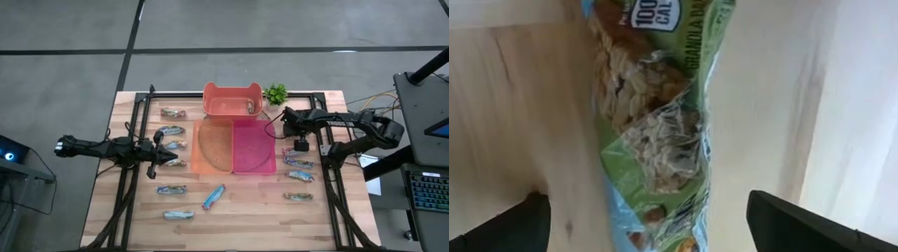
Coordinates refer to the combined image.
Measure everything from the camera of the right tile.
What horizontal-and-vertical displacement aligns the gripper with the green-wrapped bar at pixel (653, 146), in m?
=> 0.004 to the left, 0.027 up
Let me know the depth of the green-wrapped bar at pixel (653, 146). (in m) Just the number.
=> 0.086
